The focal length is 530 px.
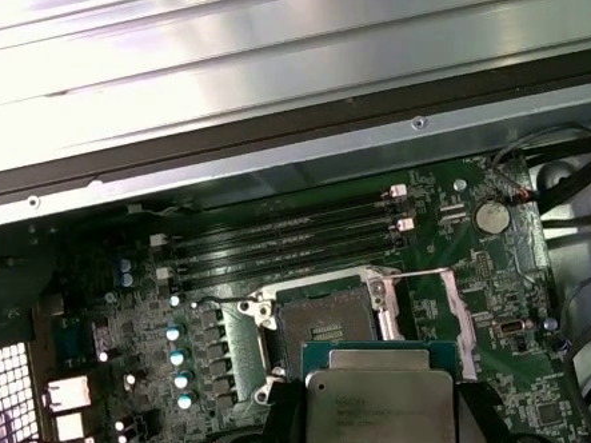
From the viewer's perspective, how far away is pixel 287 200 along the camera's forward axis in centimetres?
33.2

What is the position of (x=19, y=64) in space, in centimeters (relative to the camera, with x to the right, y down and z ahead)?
(-19.5, -11.2, 38.8)

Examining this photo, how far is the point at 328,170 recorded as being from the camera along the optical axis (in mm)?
284

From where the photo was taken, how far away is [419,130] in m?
0.179

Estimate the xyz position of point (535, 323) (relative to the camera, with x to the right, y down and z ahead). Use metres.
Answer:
(0.146, 0.062, 0.310)

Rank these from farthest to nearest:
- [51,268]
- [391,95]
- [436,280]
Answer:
[436,280] > [51,268] > [391,95]

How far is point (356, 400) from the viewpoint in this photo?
0.498ft

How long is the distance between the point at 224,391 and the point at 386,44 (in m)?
0.249

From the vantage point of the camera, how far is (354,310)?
32.2 centimetres

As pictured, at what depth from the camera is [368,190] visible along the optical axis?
32.5cm

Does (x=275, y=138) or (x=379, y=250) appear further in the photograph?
(x=379, y=250)

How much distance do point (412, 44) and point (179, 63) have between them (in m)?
0.163

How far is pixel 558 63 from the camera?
173mm

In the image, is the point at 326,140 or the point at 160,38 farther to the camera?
the point at 160,38

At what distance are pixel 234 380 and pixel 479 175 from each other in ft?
0.647

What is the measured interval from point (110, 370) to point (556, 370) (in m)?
0.274

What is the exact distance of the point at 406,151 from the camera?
0.276 m

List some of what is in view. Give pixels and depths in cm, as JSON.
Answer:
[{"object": "cpu cover", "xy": [435, 318], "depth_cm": 31.9}]
